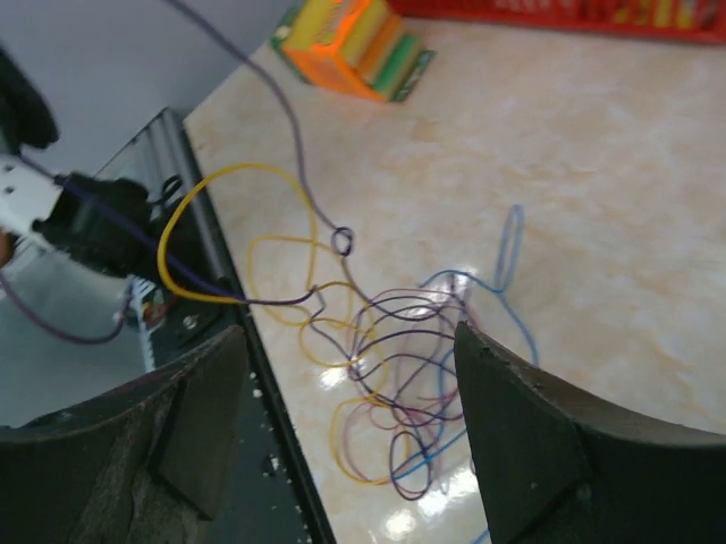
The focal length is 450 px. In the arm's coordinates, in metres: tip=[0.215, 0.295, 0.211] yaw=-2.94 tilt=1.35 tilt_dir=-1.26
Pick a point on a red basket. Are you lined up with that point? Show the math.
Red basket: at (669, 19)
Where the gripper would land if it went straight down: (485, 415)
Offset right in the image ≈ 0.175 m
Offset up in the image ≈ 0.255 m
Image right, in the arm's axes = (cos(yaw), sin(yaw)) = (cos(-2.94), sin(-2.94)) = (-0.980, -0.200)
Image up, in the arm's axes = (-sin(yaw), cos(yaw)) = (0.200, -0.980)
Move = offset right · image right + offset up · image up = 0.175 · (-0.980, -0.200) + 0.255 · (0.200, -0.980) = (-0.120, -0.285) m
Target = tip + move = (0.215, 0.295) + (-0.120, -0.285) = (0.095, 0.010) m
Distance to move = √((-0.120)² + (-0.285)²) = 0.309 m
Lined up (within 0.02 m)? 0.309 ≥ 0.02, so no
